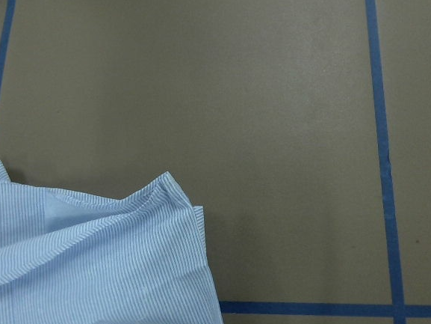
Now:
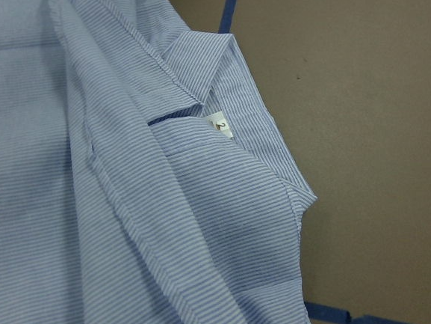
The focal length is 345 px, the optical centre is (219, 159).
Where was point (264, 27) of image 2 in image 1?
[28, 71]
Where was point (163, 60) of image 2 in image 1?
out of view
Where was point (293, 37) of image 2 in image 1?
[52, 74]
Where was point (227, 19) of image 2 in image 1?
out of view
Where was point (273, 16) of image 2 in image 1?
[36, 58]
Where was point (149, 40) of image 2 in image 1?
out of view
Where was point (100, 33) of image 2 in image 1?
out of view
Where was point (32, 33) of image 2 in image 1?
out of view
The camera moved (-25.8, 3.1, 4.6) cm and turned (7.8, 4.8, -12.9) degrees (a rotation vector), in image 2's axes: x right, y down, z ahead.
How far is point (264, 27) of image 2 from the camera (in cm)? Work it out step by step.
Same point in image 1: (28, 71)
Lens distortion: small
Corrected for the turn = (28, 71) rotated by (-7.8, -4.8, 12.9) degrees = (16, 72)
Disparity in x = 16 - 264 = -248 px
Pixels from centre = 16 - 219 = -203 px
Depth = (focal length * move right - pixels from centre * move ahead) / disparity = (345 * (-25.8) - (-203) * 4.6) / (-248) = (-8901 - (-933.8)) / (-248) = -7967.2 / (-248) = 32.1 cm
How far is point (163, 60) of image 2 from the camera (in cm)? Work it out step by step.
Same point in image 1: out of view, so can't triangulate
Depth: about 30.0 cm
